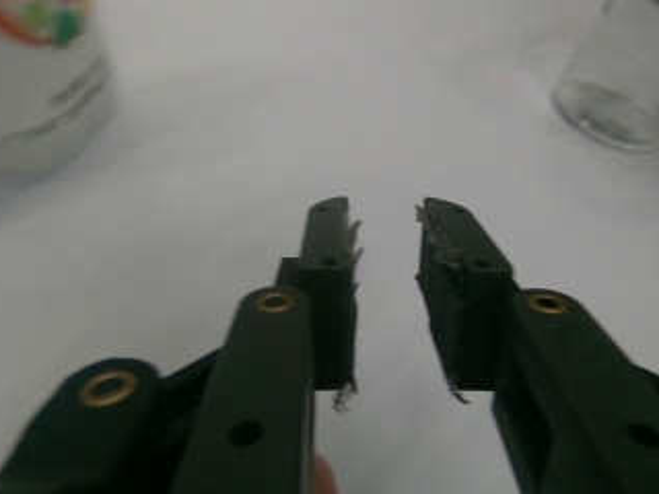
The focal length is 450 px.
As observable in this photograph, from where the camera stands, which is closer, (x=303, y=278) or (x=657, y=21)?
(x=303, y=278)

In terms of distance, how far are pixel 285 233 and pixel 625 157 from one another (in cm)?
21.2

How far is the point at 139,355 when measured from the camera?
147 mm

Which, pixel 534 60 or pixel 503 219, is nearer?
pixel 503 219

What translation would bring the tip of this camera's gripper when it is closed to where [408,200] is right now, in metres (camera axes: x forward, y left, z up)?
(0.100, -0.026, 0.017)

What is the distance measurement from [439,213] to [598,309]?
12.9cm

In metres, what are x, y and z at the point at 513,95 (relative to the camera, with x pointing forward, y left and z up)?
(0.278, -0.118, 0.097)

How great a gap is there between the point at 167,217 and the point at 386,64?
17.1 centimetres

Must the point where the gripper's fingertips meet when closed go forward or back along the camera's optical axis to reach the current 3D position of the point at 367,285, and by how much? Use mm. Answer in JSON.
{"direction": "forward", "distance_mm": 69}

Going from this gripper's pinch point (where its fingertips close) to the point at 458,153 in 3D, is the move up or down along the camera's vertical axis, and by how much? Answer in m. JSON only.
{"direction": "up", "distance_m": 0.045}

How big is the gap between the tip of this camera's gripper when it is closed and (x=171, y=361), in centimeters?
8.4

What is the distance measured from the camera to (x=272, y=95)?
9.45 inches

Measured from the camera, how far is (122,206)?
182 mm

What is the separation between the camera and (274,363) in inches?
2.45

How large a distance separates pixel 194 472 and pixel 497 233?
18.3 cm

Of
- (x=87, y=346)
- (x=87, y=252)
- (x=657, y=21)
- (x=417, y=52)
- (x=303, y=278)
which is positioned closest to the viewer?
(x=303, y=278)

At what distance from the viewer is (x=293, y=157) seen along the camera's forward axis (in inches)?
8.42

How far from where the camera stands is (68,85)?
0.581 ft

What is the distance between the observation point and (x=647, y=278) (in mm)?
199

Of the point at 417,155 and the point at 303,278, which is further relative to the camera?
the point at 417,155

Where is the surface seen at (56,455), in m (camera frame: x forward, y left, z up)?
(0.051, 0.030, -0.023)

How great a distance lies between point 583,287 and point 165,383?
0.185 metres

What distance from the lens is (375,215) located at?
0.199 meters

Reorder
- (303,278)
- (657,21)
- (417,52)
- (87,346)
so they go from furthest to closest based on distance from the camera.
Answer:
1. (417,52)
2. (657,21)
3. (87,346)
4. (303,278)

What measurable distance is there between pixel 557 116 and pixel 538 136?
32 mm

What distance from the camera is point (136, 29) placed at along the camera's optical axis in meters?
0.258

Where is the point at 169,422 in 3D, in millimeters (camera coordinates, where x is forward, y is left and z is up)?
(64, 22, -25)
